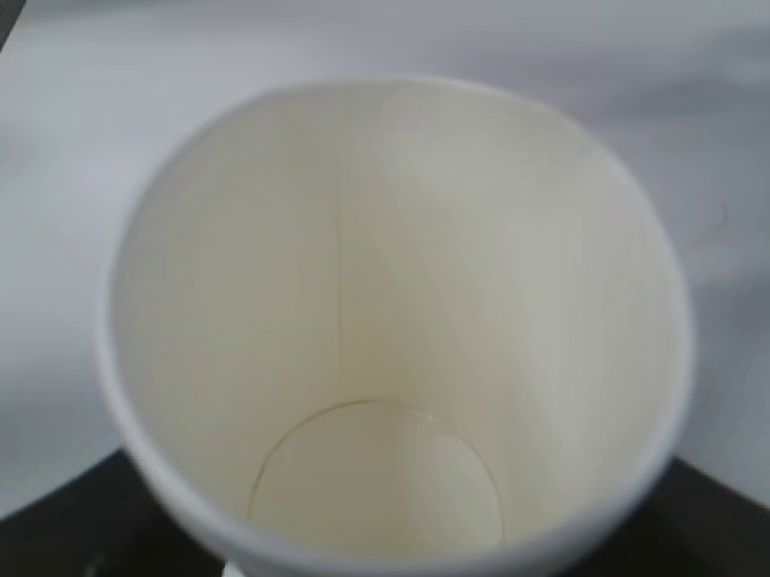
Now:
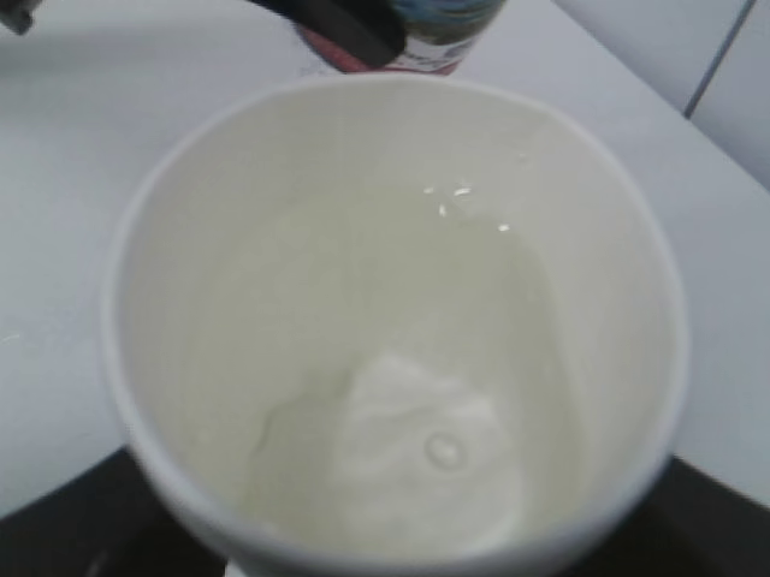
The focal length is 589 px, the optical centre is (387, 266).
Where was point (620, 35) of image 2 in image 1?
out of view
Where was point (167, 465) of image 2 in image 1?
on the gripper
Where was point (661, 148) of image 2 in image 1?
out of view
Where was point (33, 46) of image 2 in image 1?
out of view
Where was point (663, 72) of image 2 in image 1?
out of view
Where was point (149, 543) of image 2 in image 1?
on the gripper
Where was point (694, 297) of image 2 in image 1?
out of view
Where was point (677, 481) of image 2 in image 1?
on the gripper
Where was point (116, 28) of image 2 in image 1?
out of view
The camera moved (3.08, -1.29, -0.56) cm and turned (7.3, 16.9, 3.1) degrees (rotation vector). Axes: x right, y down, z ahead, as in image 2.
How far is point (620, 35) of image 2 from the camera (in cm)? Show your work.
In image 1: out of view, so can't triangulate
Depth by eye ≈ 49.4 cm
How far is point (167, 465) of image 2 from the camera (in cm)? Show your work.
In image 1: it moves with the camera, so can't triangulate
Depth by eye ≈ 8.0 cm
